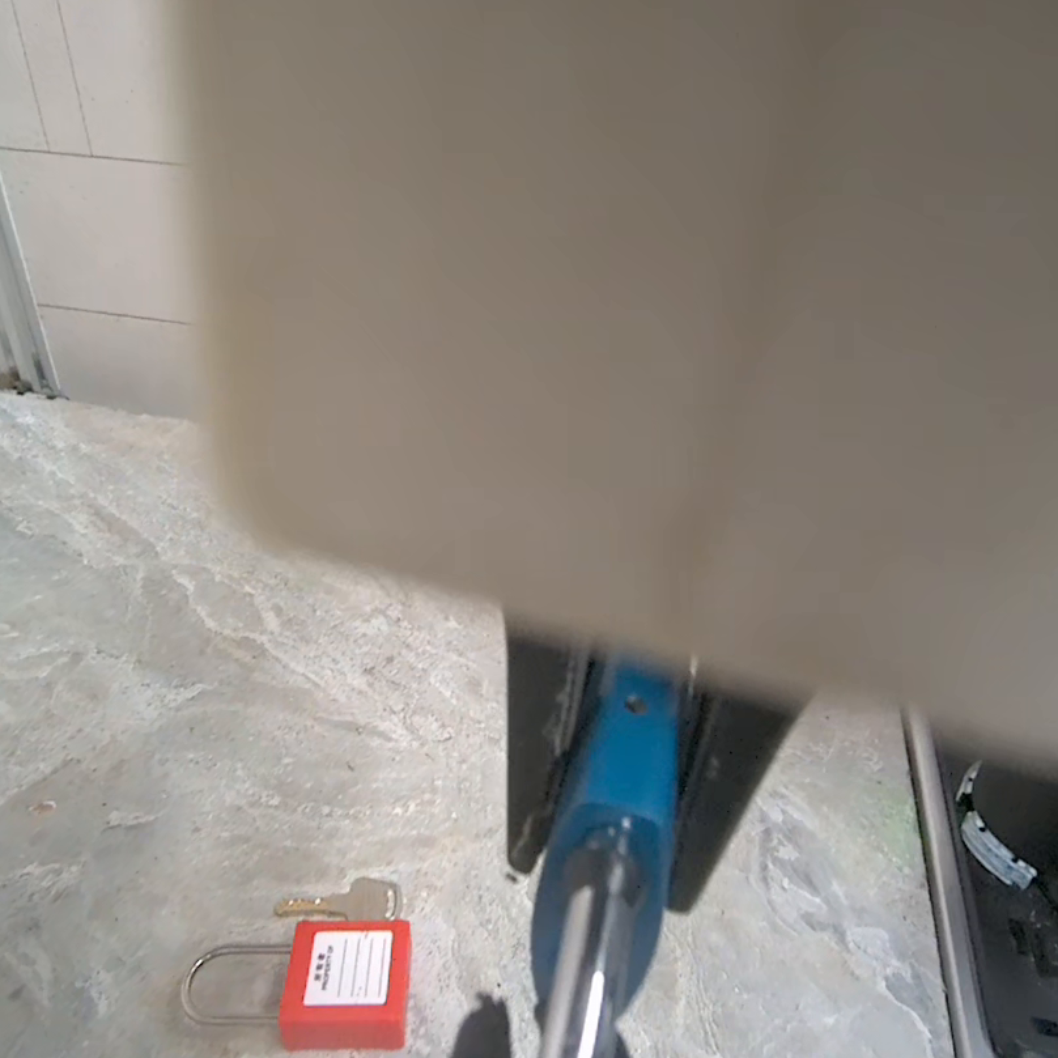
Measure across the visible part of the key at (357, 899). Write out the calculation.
Physical size ≈ 5.0 cm
Opposite edges: (284, 899), (400, 899)
Apparent size = 400 − 284 = 116 px
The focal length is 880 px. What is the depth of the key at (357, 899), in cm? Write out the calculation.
Distance = focal length × physical size / apparent size = 880 × 5.0 / 116 = 37.9 cm
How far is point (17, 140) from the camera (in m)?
0.70
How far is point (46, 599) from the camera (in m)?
0.53
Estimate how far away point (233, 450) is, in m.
0.07
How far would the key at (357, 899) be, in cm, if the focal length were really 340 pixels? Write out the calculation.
Distance = focal length × physical size / apparent size = 340 × 5.0 / 116 = 14.7 cm
